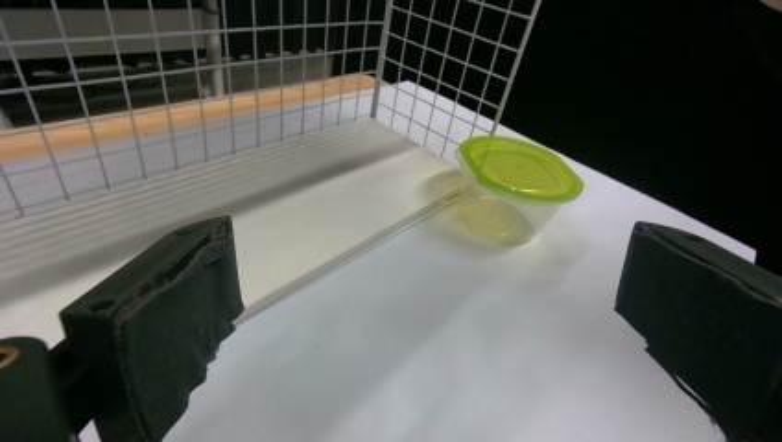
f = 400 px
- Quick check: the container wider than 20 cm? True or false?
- False.
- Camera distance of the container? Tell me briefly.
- Close to 33 cm.
